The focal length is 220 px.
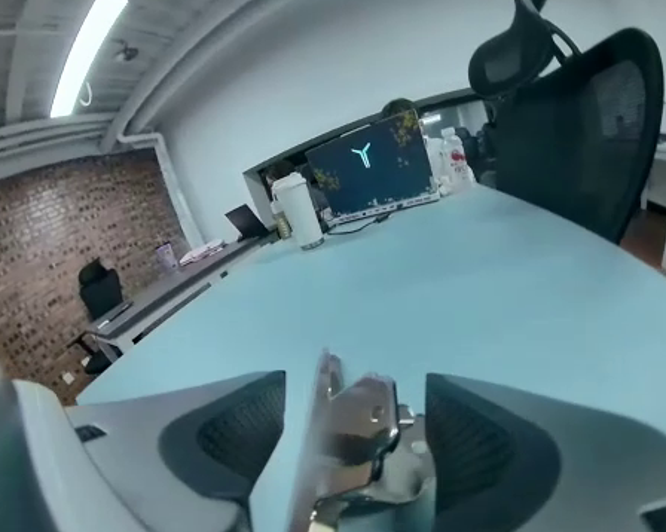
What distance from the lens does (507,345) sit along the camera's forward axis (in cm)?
13.0

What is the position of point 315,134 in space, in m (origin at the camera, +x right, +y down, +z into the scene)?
(-0.171, -1.150, 1.805)

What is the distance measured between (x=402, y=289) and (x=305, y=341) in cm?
13.0

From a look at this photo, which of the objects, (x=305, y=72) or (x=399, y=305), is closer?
(x=399, y=305)

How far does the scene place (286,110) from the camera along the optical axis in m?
1.78

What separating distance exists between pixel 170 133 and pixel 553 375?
338.5 cm

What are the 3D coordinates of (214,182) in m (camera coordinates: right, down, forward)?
(-1.315, -0.909, 2.279)

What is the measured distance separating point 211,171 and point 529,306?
2788 millimetres

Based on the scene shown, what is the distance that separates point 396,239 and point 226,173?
2358 millimetres

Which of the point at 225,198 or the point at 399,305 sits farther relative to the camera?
the point at 225,198

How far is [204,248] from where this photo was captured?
153.0cm

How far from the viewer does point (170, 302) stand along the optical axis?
2.673ft

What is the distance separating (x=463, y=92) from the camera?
1.33m

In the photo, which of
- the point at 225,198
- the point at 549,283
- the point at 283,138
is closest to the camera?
the point at 549,283

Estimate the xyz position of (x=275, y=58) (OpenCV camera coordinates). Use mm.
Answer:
(-571, -1852, 1576)

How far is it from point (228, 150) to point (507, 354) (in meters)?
2.63

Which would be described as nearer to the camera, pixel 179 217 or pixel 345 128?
pixel 345 128

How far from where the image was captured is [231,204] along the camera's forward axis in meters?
2.33

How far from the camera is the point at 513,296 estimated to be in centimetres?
16.7

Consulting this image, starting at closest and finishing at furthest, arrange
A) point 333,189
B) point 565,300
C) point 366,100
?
point 565,300 → point 333,189 → point 366,100

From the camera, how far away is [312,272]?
0.44 m

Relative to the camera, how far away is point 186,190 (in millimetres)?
2428

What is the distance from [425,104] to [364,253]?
182.9cm
